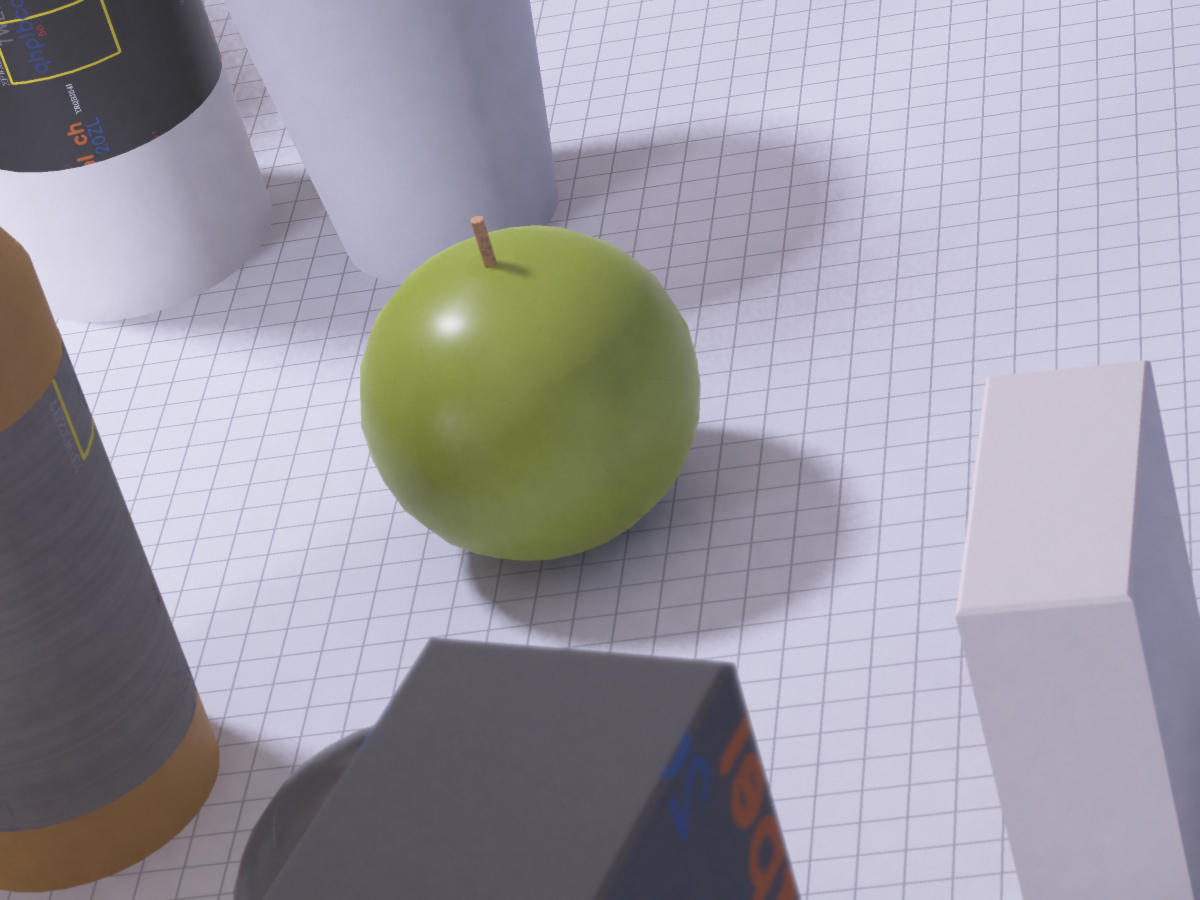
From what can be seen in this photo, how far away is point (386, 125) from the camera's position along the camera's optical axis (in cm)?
82.2

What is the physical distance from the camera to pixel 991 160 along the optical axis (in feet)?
2.74

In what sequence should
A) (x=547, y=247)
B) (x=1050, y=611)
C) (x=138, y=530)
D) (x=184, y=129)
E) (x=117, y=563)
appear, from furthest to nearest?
(x=184, y=129) → (x=138, y=530) → (x=547, y=247) → (x=117, y=563) → (x=1050, y=611)

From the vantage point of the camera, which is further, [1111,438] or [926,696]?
[926,696]

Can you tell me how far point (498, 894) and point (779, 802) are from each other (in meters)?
0.29

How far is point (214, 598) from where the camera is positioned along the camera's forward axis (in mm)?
775

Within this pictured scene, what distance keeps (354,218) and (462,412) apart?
0.13 meters

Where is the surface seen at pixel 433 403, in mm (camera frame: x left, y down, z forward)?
(31, -9, 725)

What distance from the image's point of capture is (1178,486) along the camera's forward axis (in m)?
0.73

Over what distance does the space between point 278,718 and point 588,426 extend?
82 mm

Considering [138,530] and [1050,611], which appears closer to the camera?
[1050,611]

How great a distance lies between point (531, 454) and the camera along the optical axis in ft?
2.37

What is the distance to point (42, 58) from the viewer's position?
830 mm

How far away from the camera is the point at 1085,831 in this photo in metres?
0.63

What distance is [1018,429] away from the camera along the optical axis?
0.64 metres

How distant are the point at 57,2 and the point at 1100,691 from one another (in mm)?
317

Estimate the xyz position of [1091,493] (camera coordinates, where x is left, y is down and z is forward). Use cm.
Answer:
(-7.8, 0.7, 61.9)

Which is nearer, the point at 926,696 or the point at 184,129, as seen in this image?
the point at 926,696

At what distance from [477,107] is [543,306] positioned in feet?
0.37

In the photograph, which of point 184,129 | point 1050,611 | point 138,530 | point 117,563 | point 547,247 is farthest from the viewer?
point 184,129

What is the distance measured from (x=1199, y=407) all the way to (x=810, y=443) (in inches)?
3.00

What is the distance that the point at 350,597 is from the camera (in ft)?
2.51

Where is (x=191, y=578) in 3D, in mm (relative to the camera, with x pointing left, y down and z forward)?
(81, 26, 782)
